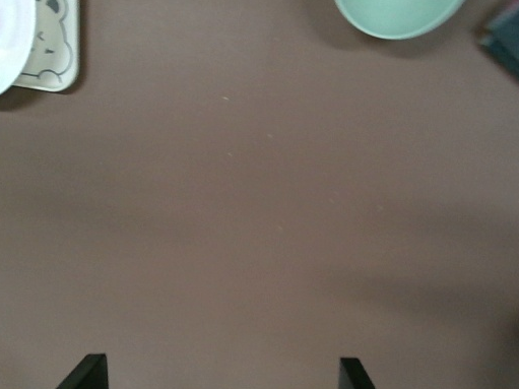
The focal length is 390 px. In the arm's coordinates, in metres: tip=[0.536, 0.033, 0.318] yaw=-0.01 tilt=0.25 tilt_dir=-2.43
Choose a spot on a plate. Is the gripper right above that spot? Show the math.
Plate: at (395, 8)
Going straight down, the gripper lands at: (290, 199)
Error right in the image ≈ 0.101 m
Error up in the image ≈ 0.198 m
Image right, in the arm's axes = (cos(yaw), sin(yaw)) = (cos(-0.01), sin(-0.01)) = (1.000, -0.010)
Image up, in the arm's axes = (-sin(yaw), cos(yaw)) = (0.010, 1.000)
Move = error right × image right + error up × image up = 0.101 × (1.000, -0.010) + 0.198 × (0.010, 1.000) = (0.103, 0.197) m
Goal = tip + move = (0.536, 0.033) + (0.103, 0.197) = (0.639, 0.230) m
Length of the move = √(0.103² + 0.197²) = 0.222 m
Lined up (within 0.02 m)? 0.222 ≥ 0.02, so no
